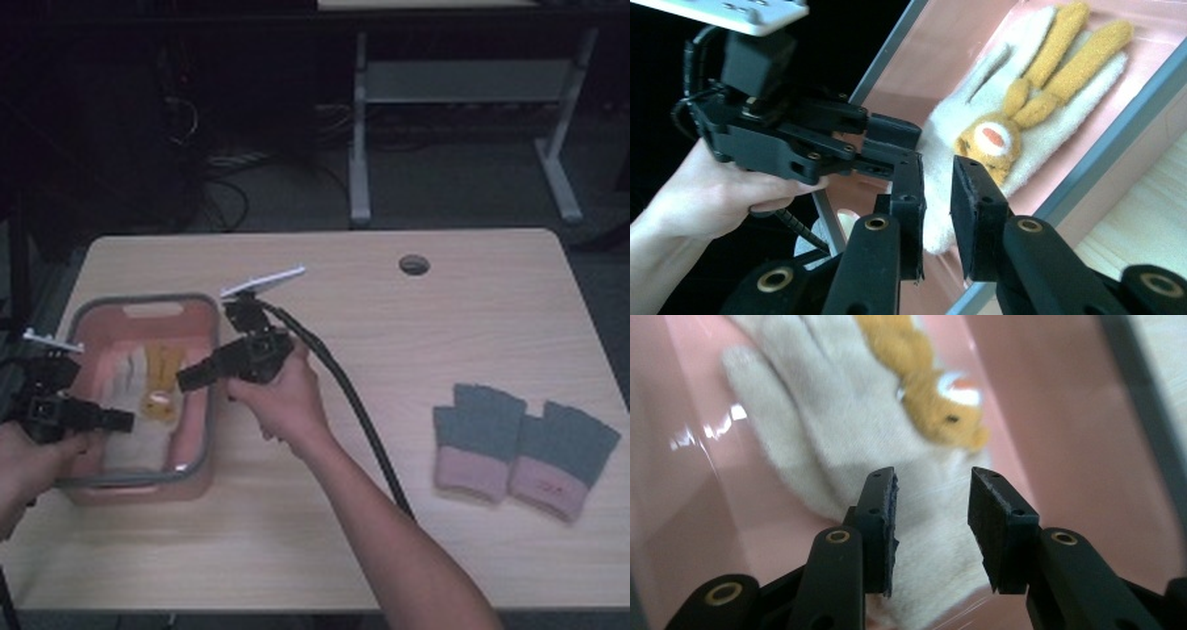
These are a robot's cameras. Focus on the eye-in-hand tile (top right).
From this vantage point, how far off is point (756, 76)? Give it in centimeters.
=> 16.7 cm
What's the z-distance of the glove @ (1051, 132) from the camera? Give it in centimeters.
=> 18.1 cm
Am I right that point (801, 180) is closer to the camera than point (1045, 77), or not?
=> Yep
I'd like to know the distance between the glove @ (1051, 132) and point (801, 180). Give it in centimeters.
=> 15.7 cm
Depth of point (1068, 86) from the viewer? Give it in centimeters.
=> 18.4 cm
What depth would a depth sensor at the camera report for point (735, 18)? Give it in centimeters.
=> 14.9 cm
Is point (1039, 75) in excess of 10 cm from the lens?
=> Yep
